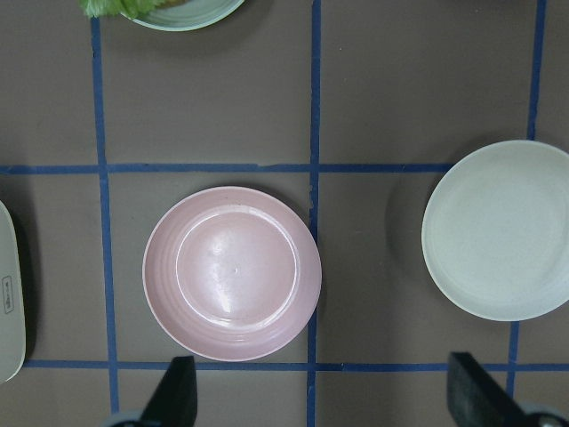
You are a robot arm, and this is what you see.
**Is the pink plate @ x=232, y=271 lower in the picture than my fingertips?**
no

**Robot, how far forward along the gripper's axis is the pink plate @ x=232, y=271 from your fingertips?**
328 mm

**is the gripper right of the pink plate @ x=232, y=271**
yes

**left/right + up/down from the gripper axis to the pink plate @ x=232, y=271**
left 80 mm / down 48 mm

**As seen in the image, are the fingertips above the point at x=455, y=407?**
yes

